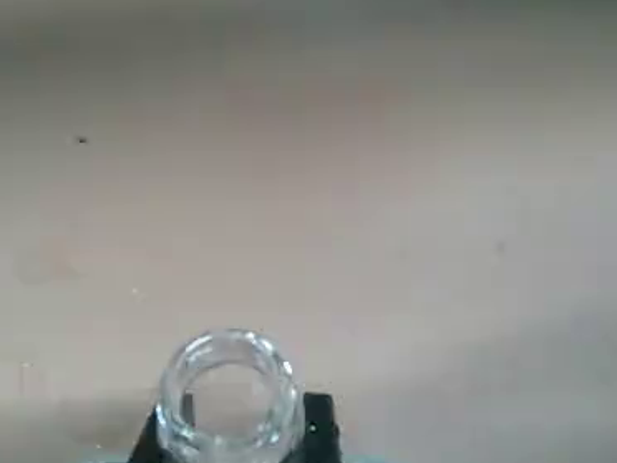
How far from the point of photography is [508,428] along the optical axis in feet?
0.65

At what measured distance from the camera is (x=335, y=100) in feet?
0.91

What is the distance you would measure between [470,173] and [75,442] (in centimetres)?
17.2

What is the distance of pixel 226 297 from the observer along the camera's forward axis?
223 millimetres

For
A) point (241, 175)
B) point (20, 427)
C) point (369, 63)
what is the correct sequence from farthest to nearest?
1. point (369, 63)
2. point (241, 175)
3. point (20, 427)

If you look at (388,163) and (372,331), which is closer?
(372,331)

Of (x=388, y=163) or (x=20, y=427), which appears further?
(x=388, y=163)

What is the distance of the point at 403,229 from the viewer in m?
0.24

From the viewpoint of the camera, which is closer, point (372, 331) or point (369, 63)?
point (372, 331)

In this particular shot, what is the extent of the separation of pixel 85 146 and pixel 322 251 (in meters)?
0.11

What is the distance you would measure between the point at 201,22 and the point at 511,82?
14.7cm

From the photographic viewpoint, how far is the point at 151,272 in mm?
228

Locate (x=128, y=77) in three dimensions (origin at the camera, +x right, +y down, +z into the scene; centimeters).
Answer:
(-8.1, -6.9, 28.4)

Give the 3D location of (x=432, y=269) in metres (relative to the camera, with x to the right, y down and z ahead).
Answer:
(0.044, 0.013, 0.231)

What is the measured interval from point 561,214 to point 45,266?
19.1cm

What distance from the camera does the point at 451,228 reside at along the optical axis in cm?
24.1

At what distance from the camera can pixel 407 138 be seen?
0.27 metres

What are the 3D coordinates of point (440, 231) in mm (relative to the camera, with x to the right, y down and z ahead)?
(48, 0, 240)

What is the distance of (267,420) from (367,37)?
22.2 centimetres

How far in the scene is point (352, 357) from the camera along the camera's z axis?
21.2 cm

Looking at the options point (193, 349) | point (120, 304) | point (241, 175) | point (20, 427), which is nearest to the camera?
point (193, 349)

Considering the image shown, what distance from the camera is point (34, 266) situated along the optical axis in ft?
0.75

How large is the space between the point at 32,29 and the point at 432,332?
0.23 m
